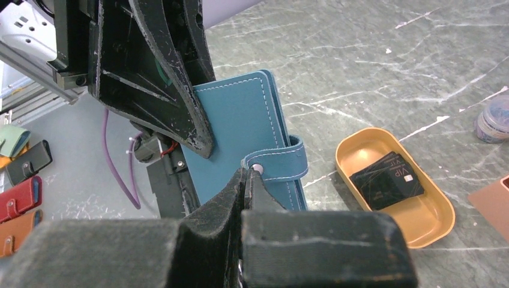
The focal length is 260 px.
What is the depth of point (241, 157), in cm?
15.8
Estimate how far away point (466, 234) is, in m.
0.378
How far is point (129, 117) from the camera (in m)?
0.166
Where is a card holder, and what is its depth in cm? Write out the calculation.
Location: (36, 159)
Opposite edges: (9, 178), (49, 149)
Span in the image = sqrt((49 - 9)^2 + (178 - 149)^2) = 49 px
Physical span ≈ 11.3 cm
Distance = focal length * physical span / span in the image = 260 * 11.3 / 49 = 60.0 cm
